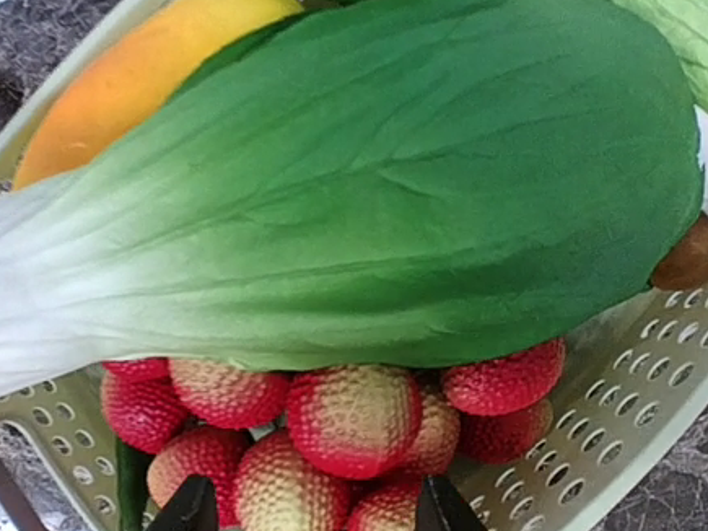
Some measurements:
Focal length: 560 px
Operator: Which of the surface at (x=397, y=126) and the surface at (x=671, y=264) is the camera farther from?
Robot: The surface at (x=671, y=264) lies farther out.
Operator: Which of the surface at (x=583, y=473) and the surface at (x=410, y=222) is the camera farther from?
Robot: The surface at (x=583, y=473) lies farther out.
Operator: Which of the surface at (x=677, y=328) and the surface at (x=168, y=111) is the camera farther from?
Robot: The surface at (x=677, y=328) lies farther out.
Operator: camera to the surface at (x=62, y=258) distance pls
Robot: I'd estimate 10.2 cm.
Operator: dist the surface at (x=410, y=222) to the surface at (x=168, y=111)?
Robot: 5.6 cm
